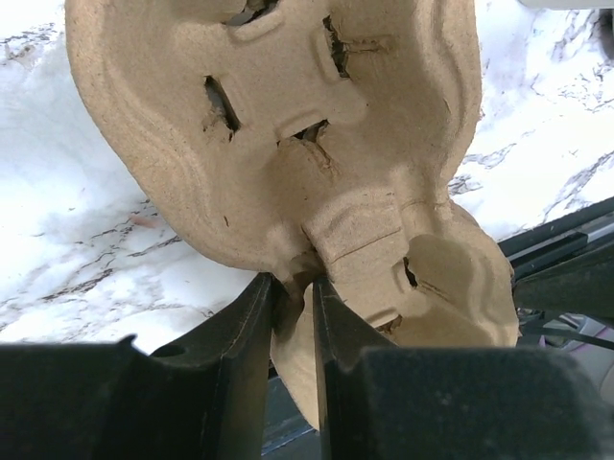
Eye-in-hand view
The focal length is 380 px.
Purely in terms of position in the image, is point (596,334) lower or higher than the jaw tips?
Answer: lower
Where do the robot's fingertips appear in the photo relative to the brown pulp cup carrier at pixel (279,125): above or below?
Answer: below
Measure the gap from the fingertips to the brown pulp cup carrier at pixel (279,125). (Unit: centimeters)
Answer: 6
